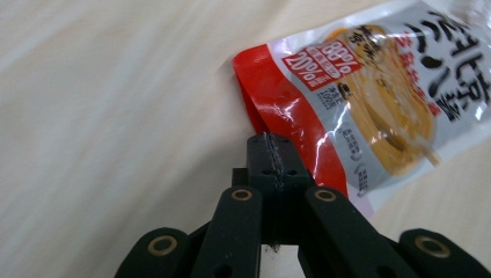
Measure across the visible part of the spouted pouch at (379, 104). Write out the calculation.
Physical size ≈ 9.4 cm
Endpoints: (350, 17), (404, 179)
Size in pixels = sqrt((404 - 350)^2 + (179 - 17)^2) = 171 px
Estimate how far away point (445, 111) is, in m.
0.134
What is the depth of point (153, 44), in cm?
11.6
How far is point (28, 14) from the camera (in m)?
0.107
